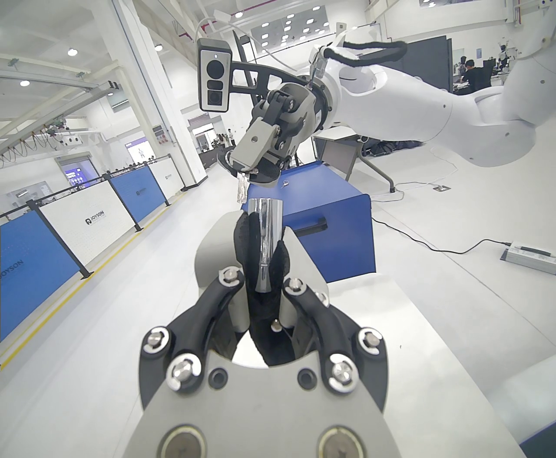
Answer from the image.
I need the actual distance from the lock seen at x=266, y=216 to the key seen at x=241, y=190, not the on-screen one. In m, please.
0.06 metres
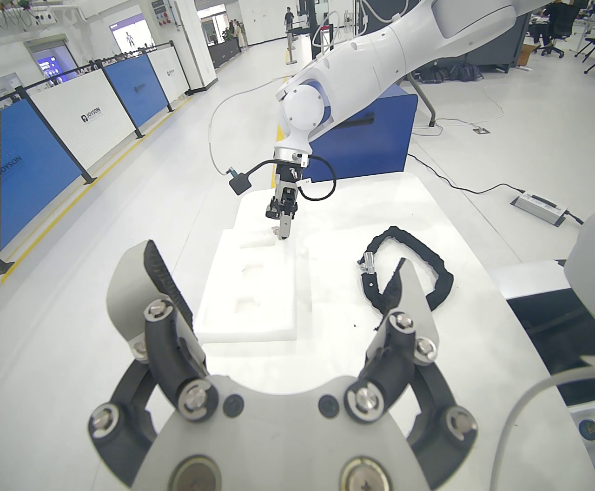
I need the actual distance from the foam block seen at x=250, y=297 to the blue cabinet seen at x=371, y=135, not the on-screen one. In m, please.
0.65 metres
